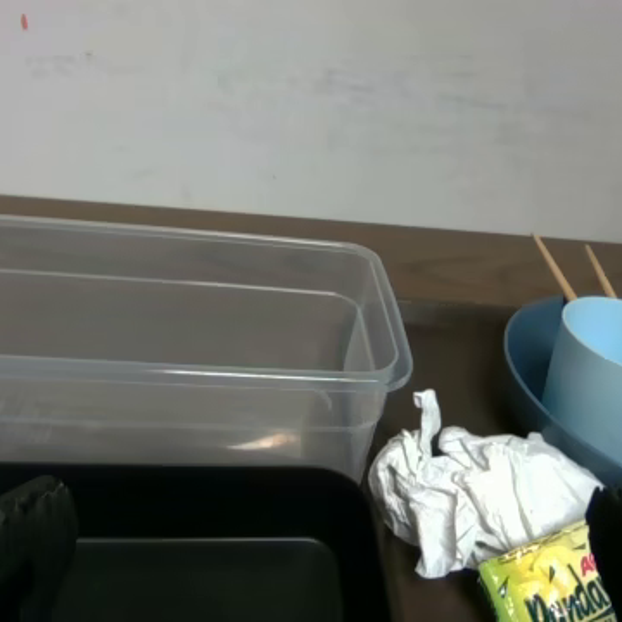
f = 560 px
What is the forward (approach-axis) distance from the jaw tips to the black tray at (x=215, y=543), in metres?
0.120

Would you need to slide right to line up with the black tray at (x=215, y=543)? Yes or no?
No.

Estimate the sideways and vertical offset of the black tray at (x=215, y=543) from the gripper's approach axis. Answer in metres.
0.055 to the left, 0.144 down

